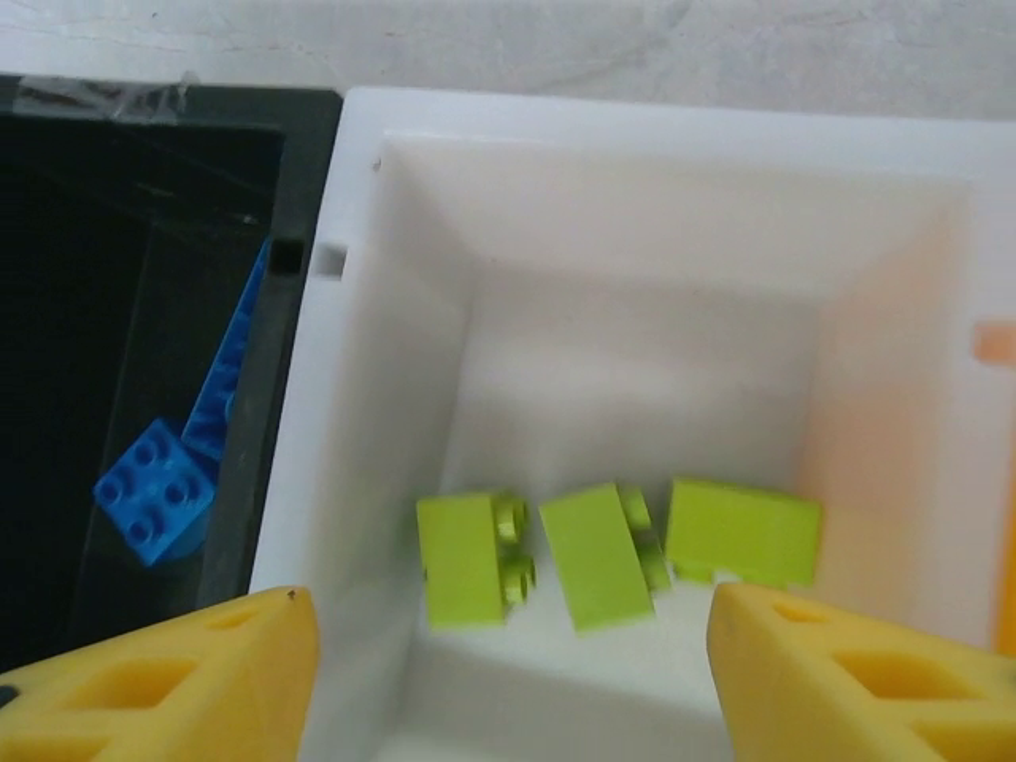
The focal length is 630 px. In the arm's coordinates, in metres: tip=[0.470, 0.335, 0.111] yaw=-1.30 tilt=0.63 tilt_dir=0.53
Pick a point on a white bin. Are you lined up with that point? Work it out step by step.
White bin: at (583, 292)
Spot straight below the gripper: (553, 565)
Gap right in the picture ~ 0.007 m
Gap up in the picture ~ 0.074 m
Picture right, in the arm's axes = (cos(yaw), sin(yaw)) = (cos(-1.30), sin(-1.30)) = (0.267, -0.964)
Picture up, in the arm's axes = (-sin(yaw), cos(yaw)) = (0.964, 0.267)
Move = gap right * picture right + gap up * picture up = 0.007 * (0.267, -0.964) + 0.074 * (0.964, 0.267) = (0.073, 0.013) m
New position = tip + move = (0.470, 0.335) + (0.073, 0.013) = (0.543, 0.348) m
Distance to move = sqrt(0.073**2 + 0.013**2) = 0.074 m
Lined up (within 0.02 m)? 0.074 >= 0.02, so no
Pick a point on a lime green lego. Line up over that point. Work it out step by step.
Lime green lego: at (756, 535)
Spot straight below the gripper: (553, 565)
Gap right in the picture ~ 0.046 m
Gap up in the picture ~ 0.007 m
Picture right, in the arm's axes = (cos(yaw), sin(yaw)) = (cos(-1.30), sin(-1.30)) = (0.267, -0.964)
Picture up, in the arm's axes = (-sin(yaw), cos(yaw)) = (0.964, 0.267)
Move = gap right * picture right + gap up * picture up = 0.046 * (0.267, -0.964) + 0.007 * (0.964, 0.267) = (0.019, -0.042) m
New position = tip + move = (0.470, 0.335) + (0.019, -0.042) = (0.489, 0.293) m
Distance to move = sqrt(0.019**2 + (-0.042)**2) = 0.046 m
Already lined up (within 0.02 m)? 0.046 >= 0.02, so no
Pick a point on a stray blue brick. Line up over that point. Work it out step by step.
Stray blue brick: at (156, 492)
Spot straight below the gripper: (553, 565)
Gap right in the picture ~ -0.121 m
Gap up in the picture ~ 0.018 m
Picture right, in the arm's axes = (cos(yaw), sin(yaw)) = (cos(-1.30), sin(-1.30)) = (0.267, -0.964)
Picture up, in the arm's axes = (-sin(yaw), cos(yaw)) = (0.964, 0.267)
Move = gap right * picture right + gap up * picture up = -0.121 * (0.267, -0.964) + 0.018 * (0.964, 0.267) = (-0.015, 0.121) m
New position = tip + move = (0.470, 0.335) + (-0.015, 0.121) = (0.455, 0.456) m
Distance to move = sqrt((-0.015)**2 + 0.121**2) = 0.122 m
Already lined up (within 0.02 m)? 0.122 >= 0.02, so no
